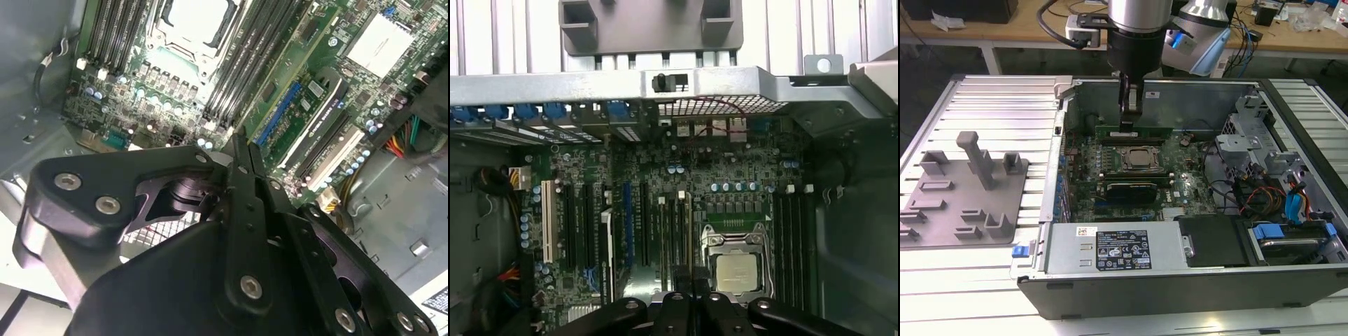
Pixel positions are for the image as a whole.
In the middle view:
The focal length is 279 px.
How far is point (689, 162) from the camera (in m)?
0.30
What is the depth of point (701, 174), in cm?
30.4
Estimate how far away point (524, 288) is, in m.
0.28
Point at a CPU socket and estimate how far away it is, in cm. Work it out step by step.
Position in the image: (734, 272)
Edges: (704, 265), (769, 258)
Apparent span = √((769 − 704)² + (265 − 258)²) = 65 px
True span ≈ 7.1 cm
Depth = focal length × true span / apparent span = 279 × 7.1 / 65 = 30.5 cm
